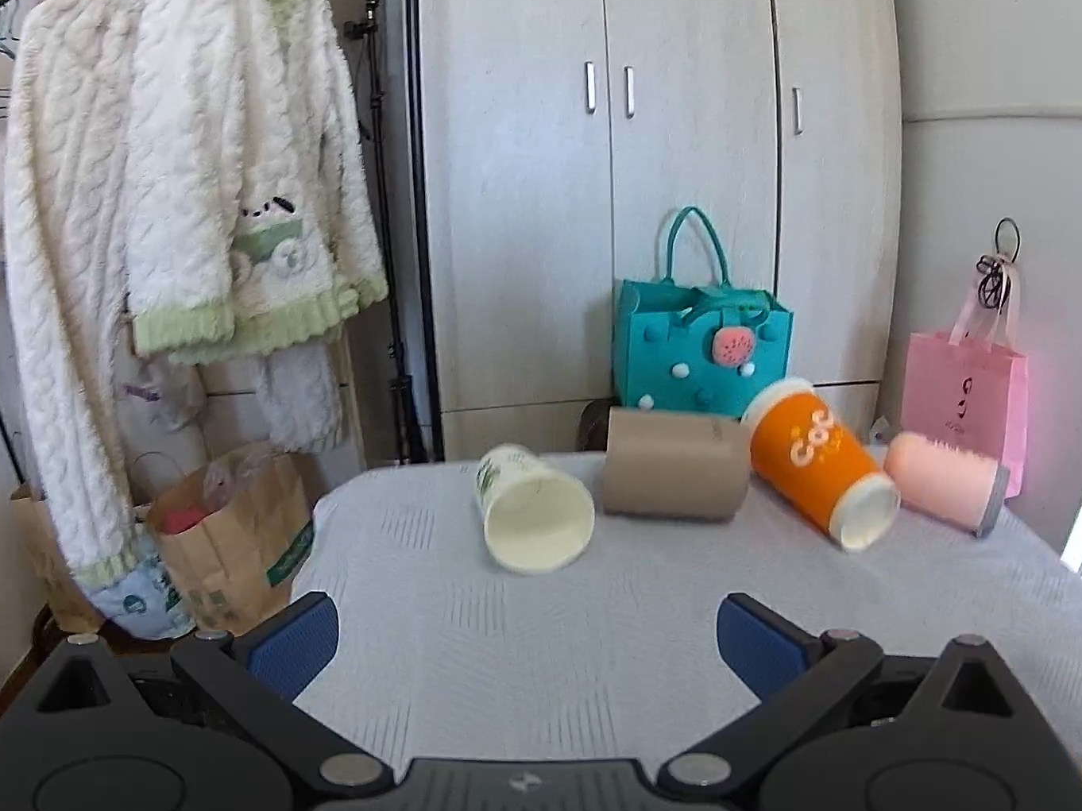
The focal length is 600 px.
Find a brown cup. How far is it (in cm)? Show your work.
Position in the image: (674, 466)
Opposite edges: (672, 518), (681, 412)
Size in the image = sqrt((681 - 672)**2 + (518 - 412)**2) = 106 px
Actual size ~ 7.6 cm
Distance = focal length * actual size / size in the image = 600 * 7.6 / 106 = 43.0 cm
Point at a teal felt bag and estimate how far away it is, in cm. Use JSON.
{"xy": [705, 343], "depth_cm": 92.9}
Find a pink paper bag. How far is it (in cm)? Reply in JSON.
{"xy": [968, 399], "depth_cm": 88.3}
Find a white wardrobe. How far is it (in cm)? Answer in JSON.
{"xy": [674, 168], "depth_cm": 98.0}
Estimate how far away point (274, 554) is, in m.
1.009
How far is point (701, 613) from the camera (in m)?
0.339
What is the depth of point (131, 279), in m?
0.536
